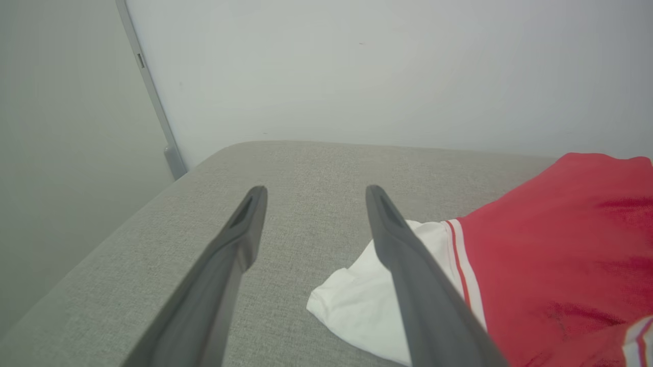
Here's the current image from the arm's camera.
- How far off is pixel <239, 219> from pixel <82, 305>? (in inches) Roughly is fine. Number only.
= 11
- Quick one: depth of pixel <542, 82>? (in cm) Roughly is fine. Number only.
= 51
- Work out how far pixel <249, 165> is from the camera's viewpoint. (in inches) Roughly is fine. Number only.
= 17
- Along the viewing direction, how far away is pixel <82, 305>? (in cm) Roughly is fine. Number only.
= 23
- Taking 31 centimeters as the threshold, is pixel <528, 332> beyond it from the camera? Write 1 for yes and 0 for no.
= 0
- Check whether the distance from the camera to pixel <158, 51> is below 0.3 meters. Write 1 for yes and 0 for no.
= 0
